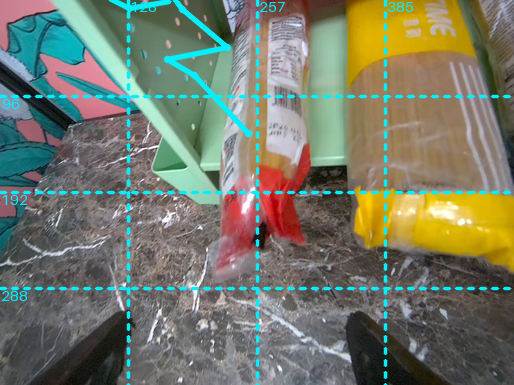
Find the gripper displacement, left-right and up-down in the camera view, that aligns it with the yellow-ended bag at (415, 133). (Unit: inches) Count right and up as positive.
[+4.0, +2.5]
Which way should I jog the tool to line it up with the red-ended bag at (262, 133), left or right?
right
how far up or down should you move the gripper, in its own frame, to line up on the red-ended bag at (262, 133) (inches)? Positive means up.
+2.4
